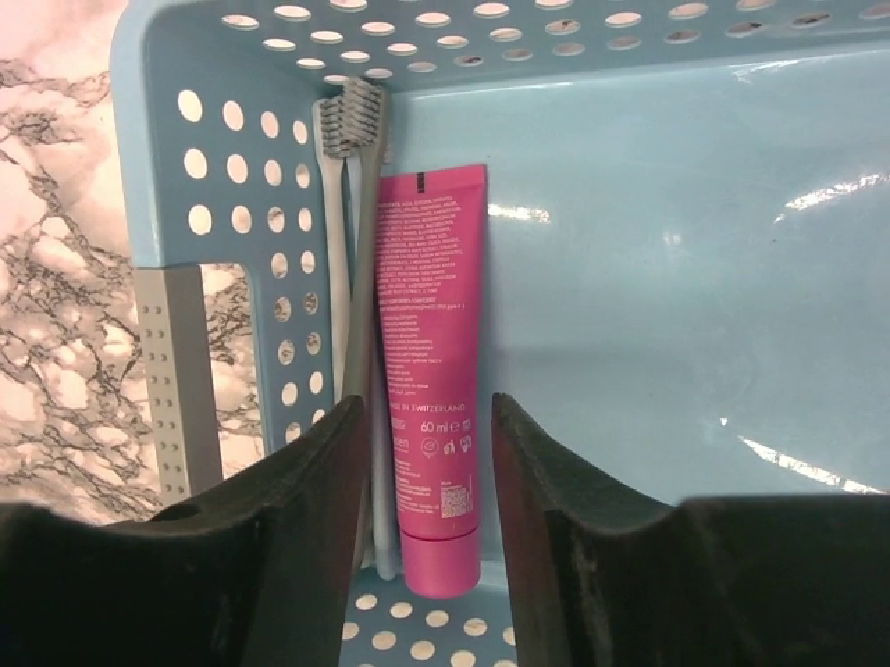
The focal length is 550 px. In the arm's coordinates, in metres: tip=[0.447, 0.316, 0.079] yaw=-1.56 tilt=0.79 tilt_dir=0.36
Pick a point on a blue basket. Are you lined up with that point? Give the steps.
Blue basket: at (684, 153)
Going straight down, the gripper lands at: (475, 376)
Offset right in the picture ≈ 0.066 m
Offset up in the picture ≈ 0.071 m
Picture right, in the arm's axes = (cos(yaw), sin(yaw)) = (cos(-1.56), sin(-1.56)) = (0.011, -1.000)
Picture up, in the arm's axes = (-sin(yaw), cos(yaw)) = (1.000, 0.011)
Move = offset right × picture right + offset up × picture up = 0.066 × (0.011, -1.000) + 0.071 × (1.000, 0.011) = (0.072, -0.065) m
New position = tip + move = (0.447, 0.316) + (0.072, -0.065) = (0.519, 0.251) m
Distance to move = √(0.072² + (-0.065)²) = 0.097 m
Lined up (within 0.02 m)? 0.097 ≥ 0.02, so no
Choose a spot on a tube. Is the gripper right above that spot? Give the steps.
Tube: at (431, 235)
Going straight down, the gripper lands at: (475, 376)
Offset right in the picture ≈ -0.015 m
Offset up in the picture ≈ 0.049 m
Picture right, in the arm's axes = (cos(yaw), sin(yaw)) = (cos(-1.56), sin(-1.56)) = (0.011, -1.000)
Picture up, in the arm's axes = (-sin(yaw), cos(yaw)) = (1.000, 0.011)
Move = offset right × picture right + offset up × picture up = -0.015 × (0.011, -1.000) + 0.049 × (1.000, 0.011) = (0.049, 0.016) m
New position = tip + move = (0.447, 0.316) + (0.049, 0.016) = (0.496, 0.332) m
Distance to move = √(0.049² + 0.016²) = 0.052 m
Lined up (within 0.02 m)? 0.052 ≥ 0.02, so no
